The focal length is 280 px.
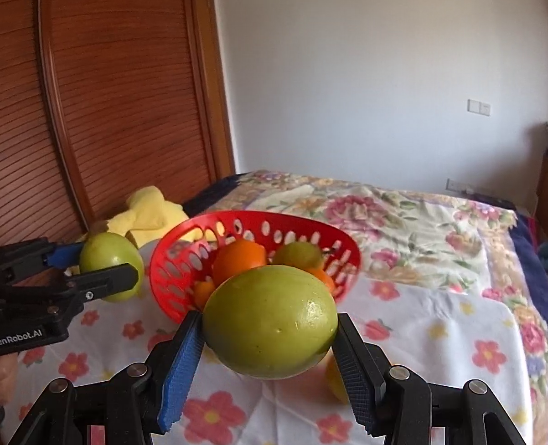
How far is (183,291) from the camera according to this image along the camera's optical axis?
0.332 m

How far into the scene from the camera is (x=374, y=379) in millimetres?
66

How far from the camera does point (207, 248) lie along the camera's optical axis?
39.2cm

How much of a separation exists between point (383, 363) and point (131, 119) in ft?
3.484

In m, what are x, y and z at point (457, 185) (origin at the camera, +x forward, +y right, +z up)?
(1.716, 1.337, 0.292)

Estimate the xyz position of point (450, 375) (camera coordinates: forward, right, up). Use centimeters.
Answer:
(23.5, 20.1, -16.7)

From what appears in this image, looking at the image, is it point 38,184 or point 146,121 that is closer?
point 38,184

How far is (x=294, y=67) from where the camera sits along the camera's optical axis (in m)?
1.851

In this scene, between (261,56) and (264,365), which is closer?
(264,365)

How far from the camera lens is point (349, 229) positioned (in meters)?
1.010

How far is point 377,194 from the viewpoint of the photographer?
121.1 cm

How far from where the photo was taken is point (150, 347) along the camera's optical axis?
30.7 cm

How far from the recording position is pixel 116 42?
0.720 metres

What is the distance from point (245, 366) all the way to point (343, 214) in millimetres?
1062

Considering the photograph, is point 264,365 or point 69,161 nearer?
point 264,365

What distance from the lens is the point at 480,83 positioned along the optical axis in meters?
1.298

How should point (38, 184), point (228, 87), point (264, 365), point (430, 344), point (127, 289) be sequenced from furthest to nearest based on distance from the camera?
point (228, 87) > point (38, 184) > point (430, 344) > point (127, 289) > point (264, 365)

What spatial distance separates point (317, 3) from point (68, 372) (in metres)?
2.217

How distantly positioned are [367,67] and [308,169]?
37.39 inches

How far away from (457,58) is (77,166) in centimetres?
209.2

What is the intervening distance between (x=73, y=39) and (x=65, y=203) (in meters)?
0.547

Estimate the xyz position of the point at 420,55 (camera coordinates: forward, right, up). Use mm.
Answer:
(1413, 956, 1111)

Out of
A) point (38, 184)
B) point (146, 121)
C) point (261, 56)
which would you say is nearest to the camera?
point (38, 184)
